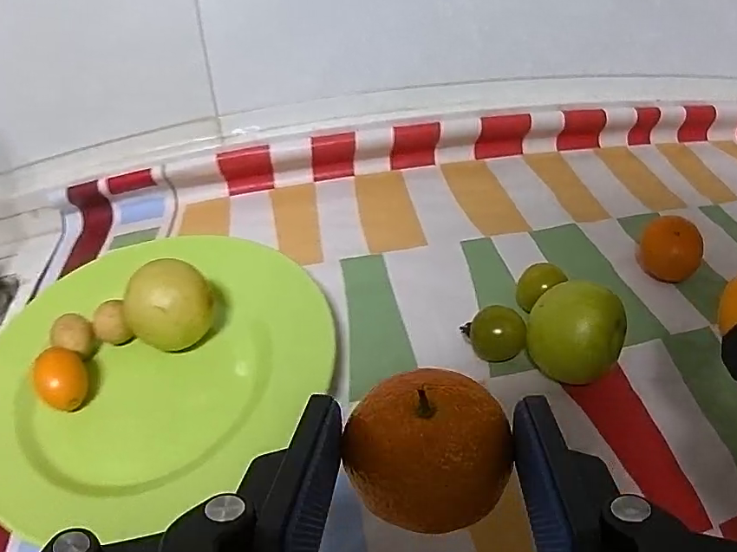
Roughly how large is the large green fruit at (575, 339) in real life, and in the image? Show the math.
Physical size ~ 4.8 cm
Edge pixels: (571, 384), (581, 280)
Size in the image = sqrt((581 - 571)**2 + (384 - 280)**2) = 104 px
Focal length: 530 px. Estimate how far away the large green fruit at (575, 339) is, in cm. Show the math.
Depth = focal length * physical size / size in the image = 530 * 4.8 / 104 = 24.5 cm
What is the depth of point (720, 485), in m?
0.200
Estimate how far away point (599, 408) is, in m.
0.239
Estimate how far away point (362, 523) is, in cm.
19.8
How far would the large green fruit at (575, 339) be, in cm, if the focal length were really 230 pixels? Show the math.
Depth = focal length * physical size / size in the image = 230 * 4.8 / 104 = 10.6 cm
